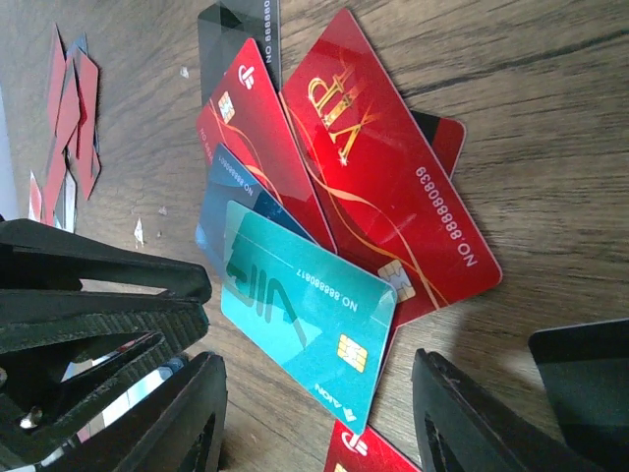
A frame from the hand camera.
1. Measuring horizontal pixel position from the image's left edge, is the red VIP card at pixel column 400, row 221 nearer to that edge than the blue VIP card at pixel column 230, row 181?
no
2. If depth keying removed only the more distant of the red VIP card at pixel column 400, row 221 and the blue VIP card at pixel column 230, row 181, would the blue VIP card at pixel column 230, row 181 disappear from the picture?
yes
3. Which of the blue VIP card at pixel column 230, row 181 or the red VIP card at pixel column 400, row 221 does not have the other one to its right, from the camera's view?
the red VIP card
